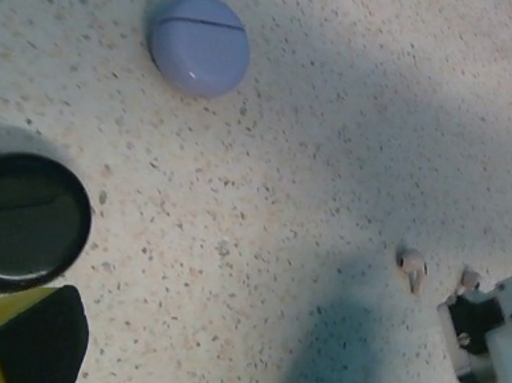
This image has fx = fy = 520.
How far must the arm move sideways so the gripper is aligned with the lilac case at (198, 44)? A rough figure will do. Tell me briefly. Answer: My estimate is 0.06 m left.
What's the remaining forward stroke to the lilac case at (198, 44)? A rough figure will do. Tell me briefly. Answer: 0.16 m forward.
